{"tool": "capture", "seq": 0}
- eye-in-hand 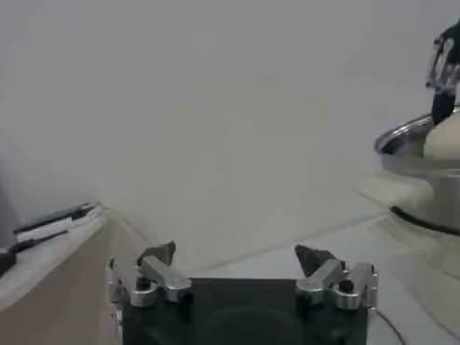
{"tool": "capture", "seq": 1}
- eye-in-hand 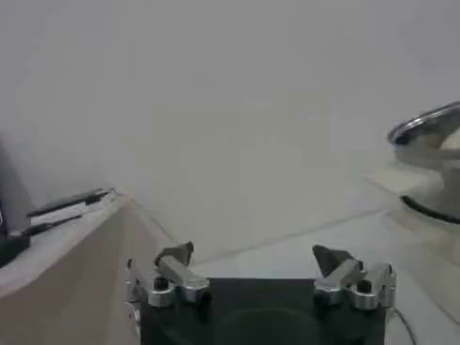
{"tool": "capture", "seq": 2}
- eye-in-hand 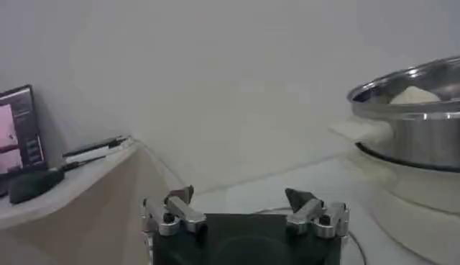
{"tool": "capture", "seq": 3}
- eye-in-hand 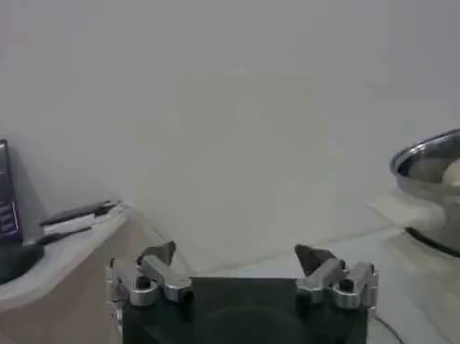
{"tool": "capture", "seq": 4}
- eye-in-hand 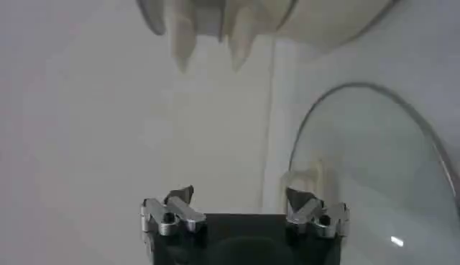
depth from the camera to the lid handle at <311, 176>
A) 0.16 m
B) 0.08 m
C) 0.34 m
C
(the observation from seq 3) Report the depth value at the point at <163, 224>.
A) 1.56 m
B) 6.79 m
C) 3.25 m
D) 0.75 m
D
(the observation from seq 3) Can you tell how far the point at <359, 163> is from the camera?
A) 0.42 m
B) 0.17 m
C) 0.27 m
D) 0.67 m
D
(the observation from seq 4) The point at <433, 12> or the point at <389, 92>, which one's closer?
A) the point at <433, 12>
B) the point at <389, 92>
A
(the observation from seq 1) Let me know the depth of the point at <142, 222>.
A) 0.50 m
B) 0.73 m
B
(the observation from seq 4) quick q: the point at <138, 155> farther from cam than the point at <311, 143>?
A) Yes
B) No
A
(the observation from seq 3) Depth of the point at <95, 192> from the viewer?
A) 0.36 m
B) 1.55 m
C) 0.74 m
C
